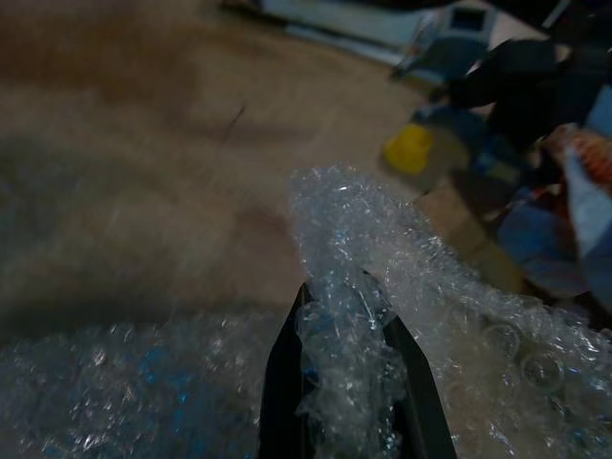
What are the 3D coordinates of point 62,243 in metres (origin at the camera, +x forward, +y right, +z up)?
(0.176, -0.110, -0.008)

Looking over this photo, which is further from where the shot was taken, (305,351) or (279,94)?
(279,94)

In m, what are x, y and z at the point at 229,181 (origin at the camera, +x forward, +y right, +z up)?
(0.221, -0.043, 0.025)

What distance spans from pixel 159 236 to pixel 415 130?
18.6cm

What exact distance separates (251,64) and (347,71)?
0.080 metres

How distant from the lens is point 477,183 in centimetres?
27.2

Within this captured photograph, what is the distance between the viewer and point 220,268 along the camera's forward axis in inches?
7.25

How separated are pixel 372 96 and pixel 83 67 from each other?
0.205 meters

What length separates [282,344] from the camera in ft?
0.247

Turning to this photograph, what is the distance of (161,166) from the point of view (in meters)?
0.216

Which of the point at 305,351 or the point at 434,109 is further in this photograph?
the point at 434,109

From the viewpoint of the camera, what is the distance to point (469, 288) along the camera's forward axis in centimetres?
12.0

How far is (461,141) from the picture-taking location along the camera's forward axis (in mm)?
297

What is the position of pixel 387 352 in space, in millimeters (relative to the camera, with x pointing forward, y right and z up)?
(70, 15, -23)

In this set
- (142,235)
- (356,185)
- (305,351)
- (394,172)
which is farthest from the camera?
(394,172)

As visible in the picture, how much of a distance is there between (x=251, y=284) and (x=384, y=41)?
0.909 feet

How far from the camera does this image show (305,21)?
347 mm

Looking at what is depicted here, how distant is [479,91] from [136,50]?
25.6 cm

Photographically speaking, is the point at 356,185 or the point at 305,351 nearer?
the point at 305,351

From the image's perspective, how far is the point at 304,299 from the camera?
0.079 m

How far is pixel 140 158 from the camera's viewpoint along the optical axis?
0.216 metres

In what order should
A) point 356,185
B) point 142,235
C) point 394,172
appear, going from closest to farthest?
point 356,185, point 142,235, point 394,172

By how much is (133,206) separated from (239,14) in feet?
0.734
